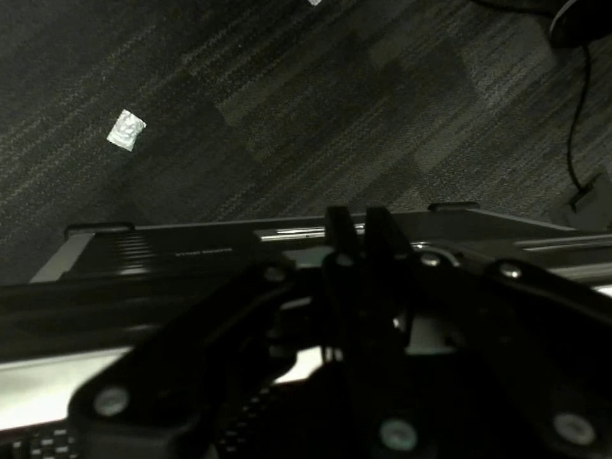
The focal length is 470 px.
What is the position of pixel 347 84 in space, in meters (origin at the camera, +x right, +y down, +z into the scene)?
(0.085, -0.300, 0.970)

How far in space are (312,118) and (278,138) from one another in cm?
8.2

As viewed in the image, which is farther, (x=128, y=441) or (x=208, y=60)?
(x=208, y=60)

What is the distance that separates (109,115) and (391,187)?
0.584 m

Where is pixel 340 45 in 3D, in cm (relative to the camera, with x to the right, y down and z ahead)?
(6.9, -37.6, 95.8)

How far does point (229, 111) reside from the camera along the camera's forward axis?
0.915 m

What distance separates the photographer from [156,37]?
0.867m

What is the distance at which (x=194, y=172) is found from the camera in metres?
0.910

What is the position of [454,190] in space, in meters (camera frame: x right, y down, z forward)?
(0.333, -0.088, 1.057)

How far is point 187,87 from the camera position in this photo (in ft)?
2.921

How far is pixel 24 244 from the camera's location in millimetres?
846

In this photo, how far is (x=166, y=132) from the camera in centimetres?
89.0

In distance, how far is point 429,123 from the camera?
40.38 inches

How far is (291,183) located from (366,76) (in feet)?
0.900

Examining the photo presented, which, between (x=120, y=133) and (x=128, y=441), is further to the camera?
(x=120, y=133)

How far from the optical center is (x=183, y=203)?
0.911 meters

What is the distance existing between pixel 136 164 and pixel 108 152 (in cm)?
5.4

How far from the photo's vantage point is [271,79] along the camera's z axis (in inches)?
36.58

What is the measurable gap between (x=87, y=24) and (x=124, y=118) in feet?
0.575

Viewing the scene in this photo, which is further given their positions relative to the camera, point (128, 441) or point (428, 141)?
point (428, 141)

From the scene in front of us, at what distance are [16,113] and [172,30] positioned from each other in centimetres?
31.6
